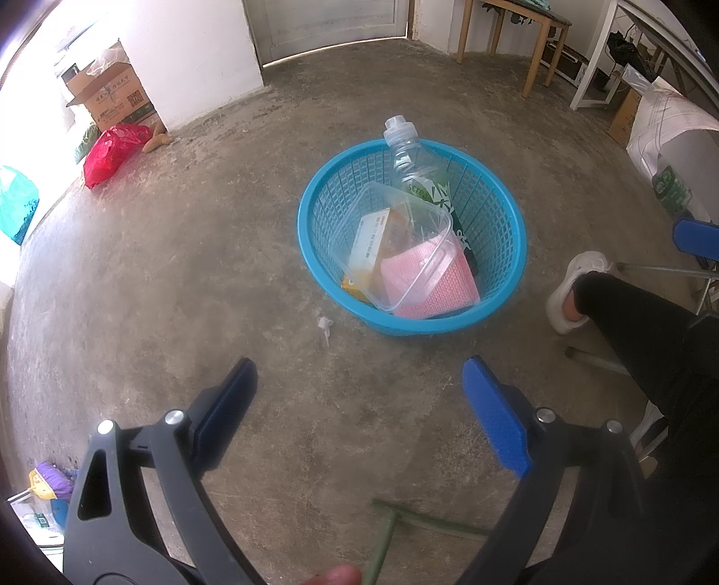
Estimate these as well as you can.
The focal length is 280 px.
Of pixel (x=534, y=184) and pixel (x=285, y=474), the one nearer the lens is pixel (x=285, y=474).
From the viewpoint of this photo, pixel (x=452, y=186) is 14.0 inches away.
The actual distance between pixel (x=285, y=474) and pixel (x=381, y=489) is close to 6.2 inches.
